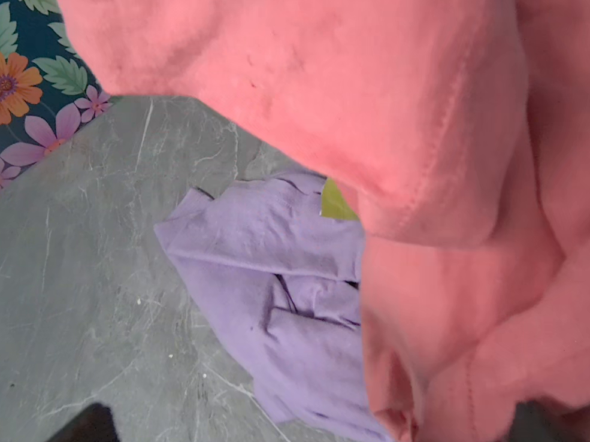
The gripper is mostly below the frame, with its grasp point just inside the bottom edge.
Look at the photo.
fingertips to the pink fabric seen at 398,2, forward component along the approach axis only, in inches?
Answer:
0.5 in
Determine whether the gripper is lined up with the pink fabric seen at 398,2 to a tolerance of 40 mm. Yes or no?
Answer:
No
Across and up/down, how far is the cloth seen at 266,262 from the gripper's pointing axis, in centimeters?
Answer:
Left by 3.3 cm, down by 13.1 cm
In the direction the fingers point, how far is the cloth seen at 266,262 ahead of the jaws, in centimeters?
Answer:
24.0 cm
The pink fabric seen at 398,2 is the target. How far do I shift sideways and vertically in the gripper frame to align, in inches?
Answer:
Right by 0.6 in, up by 3.3 in
